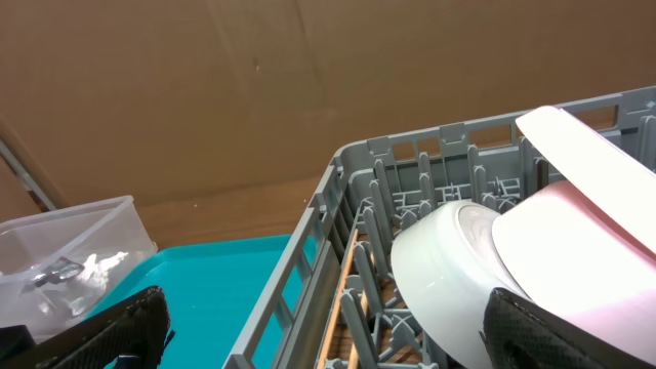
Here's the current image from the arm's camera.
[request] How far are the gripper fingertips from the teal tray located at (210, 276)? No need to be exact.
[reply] approximately 399 mm
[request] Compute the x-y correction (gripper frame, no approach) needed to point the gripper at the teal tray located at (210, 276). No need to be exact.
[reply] 158 mm left / 231 mm down
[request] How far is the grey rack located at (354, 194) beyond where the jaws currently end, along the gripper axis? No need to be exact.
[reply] approximately 334 mm
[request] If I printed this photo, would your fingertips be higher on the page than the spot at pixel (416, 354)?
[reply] yes
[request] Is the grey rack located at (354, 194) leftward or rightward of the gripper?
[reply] right
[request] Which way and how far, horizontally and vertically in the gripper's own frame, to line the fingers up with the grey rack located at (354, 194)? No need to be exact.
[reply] 37 mm right / 130 mm down
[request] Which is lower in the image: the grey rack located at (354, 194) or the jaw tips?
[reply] the jaw tips
